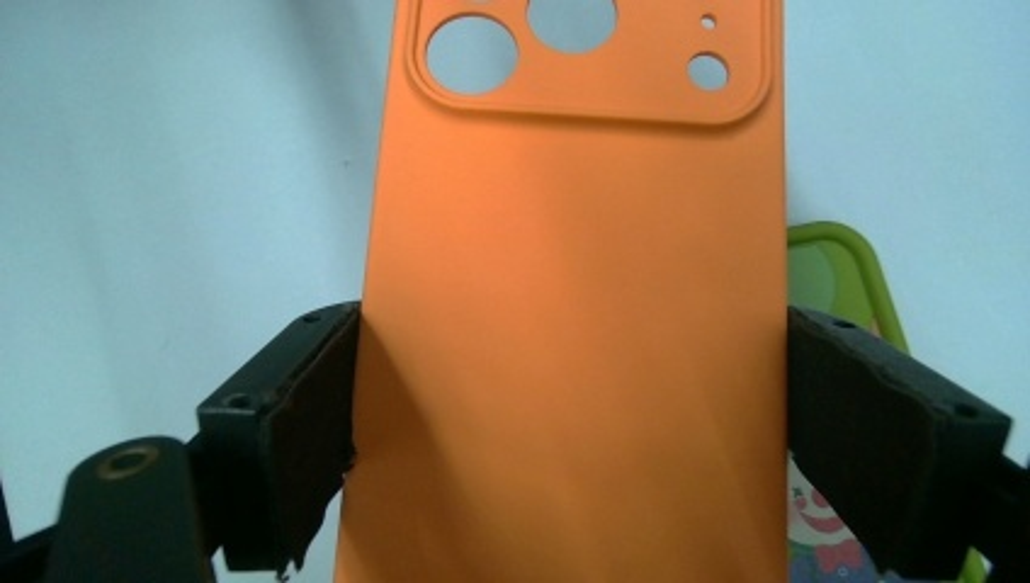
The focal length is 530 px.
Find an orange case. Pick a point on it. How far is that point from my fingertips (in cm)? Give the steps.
Where the fingertips would meet: pixel (557, 322), depth ≈ 11.2 cm
Orange case: pixel (569, 426), depth ≈ 8.0 cm
Forward = object depth - fingertip depth = 8.0 - 11.2 = -3.2 cm
Right of the fingertips ≈ -0.1 cm
Down from the fingertips ≈ 1.4 cm
Straight-line distance = sqrt(forward^2 + right^2 + down^2) = sqrt((-3.2)^2 + (-0.1)^2 + 1.4^2) = 3.5 cm
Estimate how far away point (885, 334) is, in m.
0.165
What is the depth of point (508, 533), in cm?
7.8
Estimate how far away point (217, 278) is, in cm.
17.2
